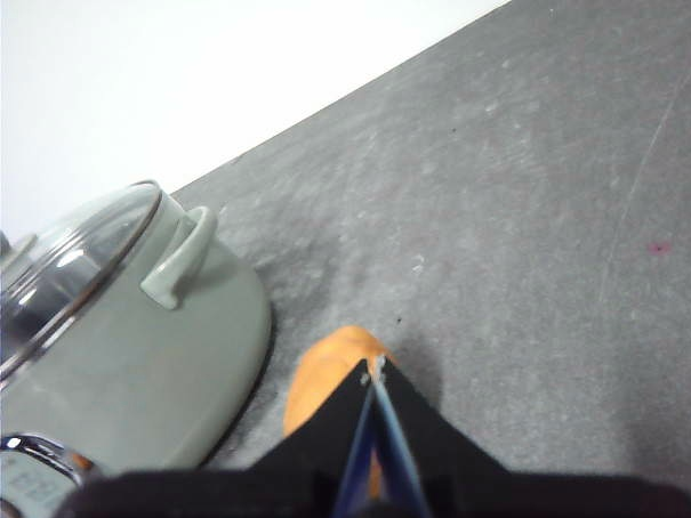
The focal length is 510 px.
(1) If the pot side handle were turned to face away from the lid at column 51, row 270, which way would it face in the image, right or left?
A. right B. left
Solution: A. right
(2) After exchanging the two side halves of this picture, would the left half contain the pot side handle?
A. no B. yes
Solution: A. no
